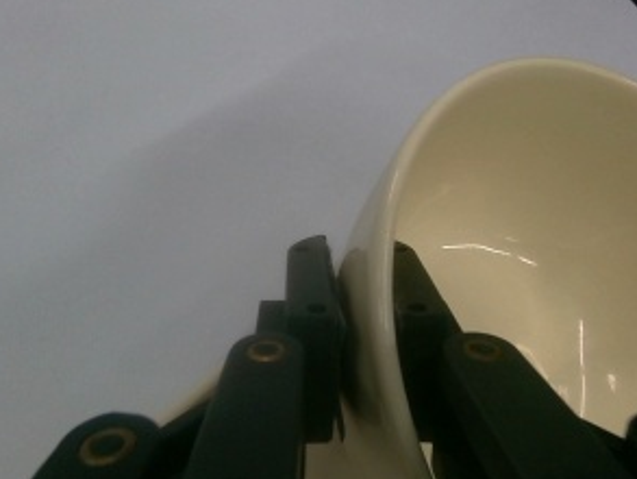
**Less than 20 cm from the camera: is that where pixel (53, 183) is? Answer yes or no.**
Yes

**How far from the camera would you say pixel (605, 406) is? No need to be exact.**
0.13 m

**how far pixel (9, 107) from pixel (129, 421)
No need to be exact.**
0.10 m

